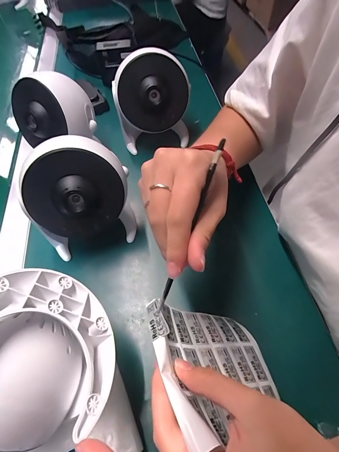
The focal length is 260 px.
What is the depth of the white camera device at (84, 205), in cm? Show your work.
Edges: (66, 135), (67, 262)
Real size: about 15.6 cm
Apparent size = sqrt((67 - 66)^2 + (262 - 135)^2) = 127 px
Depth = focal length * real size / apparent size = 260 * 15.6 / 127 = 31.9 cm
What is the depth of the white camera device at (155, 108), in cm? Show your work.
Edges: (136, 50), (136, 154)
Real size: about 16.8 cm
Apparent size = 154 - 50 = 104 px
Depth = focal length * real size / apparent size = 260 * 16.8 / 104 = 42.0 cm
